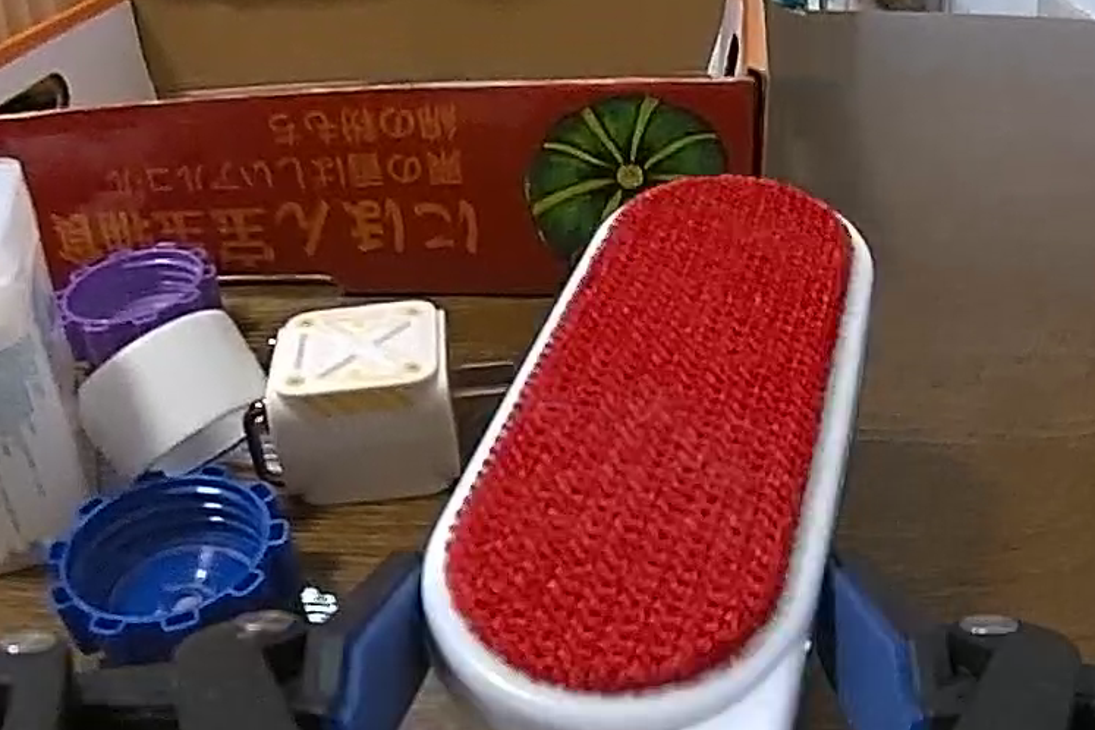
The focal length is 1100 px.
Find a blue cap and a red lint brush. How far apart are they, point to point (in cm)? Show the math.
Blue cap: at (156, 559), depth ≈ 22.3 cm
Red lint brush: at (628, 553), depth ≈ 12.7 cm
Difference across the image ≈ 10.8 cm
Depth difference = 22.3 - 12.7 = 9.6 cm
Distance = √(difference across the image² + depth difference²) = √(10.8² + 9.6²) = 14.4 cm
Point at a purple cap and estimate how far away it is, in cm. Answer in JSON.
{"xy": [181, 282], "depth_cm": 32.4}
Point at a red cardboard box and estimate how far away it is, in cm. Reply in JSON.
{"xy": [417, 129], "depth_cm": 30.8}
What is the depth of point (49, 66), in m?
0.448
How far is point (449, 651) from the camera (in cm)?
11.7
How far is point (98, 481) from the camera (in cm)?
23.8
